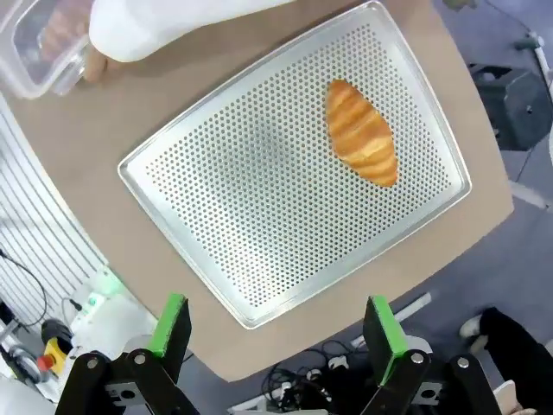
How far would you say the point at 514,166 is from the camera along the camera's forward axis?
1329 mm

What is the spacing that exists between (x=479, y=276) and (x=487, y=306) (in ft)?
0.944

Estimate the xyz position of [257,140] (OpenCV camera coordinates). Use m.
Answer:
(-0.026, -0.090, 0.381)

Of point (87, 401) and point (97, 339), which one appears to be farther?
point (97, 339)

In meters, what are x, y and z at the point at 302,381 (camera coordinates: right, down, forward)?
(0.144, 0.969, 1.626)

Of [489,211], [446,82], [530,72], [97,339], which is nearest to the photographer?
[446,82]

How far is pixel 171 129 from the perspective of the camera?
0.369 meters

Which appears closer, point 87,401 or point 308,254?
point 87,401

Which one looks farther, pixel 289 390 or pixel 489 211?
pixel 289 390

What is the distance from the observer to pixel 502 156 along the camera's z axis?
131.0 centimetres

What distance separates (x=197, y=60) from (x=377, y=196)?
0.294m

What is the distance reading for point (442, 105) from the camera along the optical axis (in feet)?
1.241

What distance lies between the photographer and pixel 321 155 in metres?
0.391

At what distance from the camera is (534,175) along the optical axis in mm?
1349

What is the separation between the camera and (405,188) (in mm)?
411

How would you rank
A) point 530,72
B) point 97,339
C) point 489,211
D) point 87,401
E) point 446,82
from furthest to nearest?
point 530,72 → point 97,339 → point 489,211 → point 446,82 → point 87,401

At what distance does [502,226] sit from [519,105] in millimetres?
868

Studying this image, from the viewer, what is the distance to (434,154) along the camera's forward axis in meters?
0.399

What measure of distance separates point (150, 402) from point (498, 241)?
190.4 cm

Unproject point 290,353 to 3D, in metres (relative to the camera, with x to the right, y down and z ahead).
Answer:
(0.022, 0.237, 0.496)

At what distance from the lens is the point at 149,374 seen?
8.1cm

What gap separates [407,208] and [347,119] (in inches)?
6.46

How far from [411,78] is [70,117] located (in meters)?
0.468
